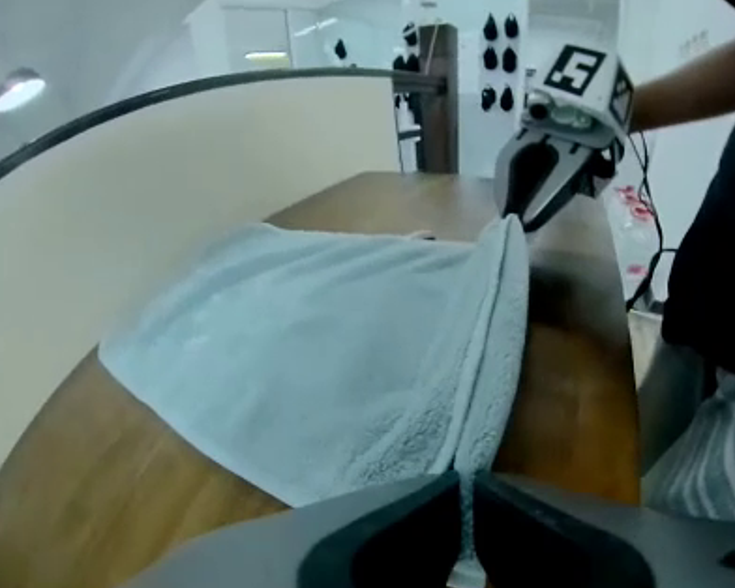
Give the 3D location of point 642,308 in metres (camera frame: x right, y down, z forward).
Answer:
(1.407, 0.023, 1.026)

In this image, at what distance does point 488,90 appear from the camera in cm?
244.3

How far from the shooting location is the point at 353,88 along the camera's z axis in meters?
0.68

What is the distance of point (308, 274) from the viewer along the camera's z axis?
334 millimetres

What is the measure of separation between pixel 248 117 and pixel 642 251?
1.61 metres

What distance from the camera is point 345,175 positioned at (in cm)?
72.5

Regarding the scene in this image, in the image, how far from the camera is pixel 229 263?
15.68 inches

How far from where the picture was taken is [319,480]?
0.15 m

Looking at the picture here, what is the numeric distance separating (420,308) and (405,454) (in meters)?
0.14

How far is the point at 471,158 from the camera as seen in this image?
2.93 m

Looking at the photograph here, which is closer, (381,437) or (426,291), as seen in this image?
(381,437)

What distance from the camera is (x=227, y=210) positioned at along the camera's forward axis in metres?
0.51

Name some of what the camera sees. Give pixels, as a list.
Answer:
- raised hem (509, 253)

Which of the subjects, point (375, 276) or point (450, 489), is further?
point (375, 276)

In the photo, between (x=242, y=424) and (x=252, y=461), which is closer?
(x=252, y=461)

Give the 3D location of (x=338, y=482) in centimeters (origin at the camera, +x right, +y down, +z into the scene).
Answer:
(-2.2, 10.3, 14.1)

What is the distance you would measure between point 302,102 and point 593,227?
616mm

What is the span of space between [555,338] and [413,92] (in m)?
1.18
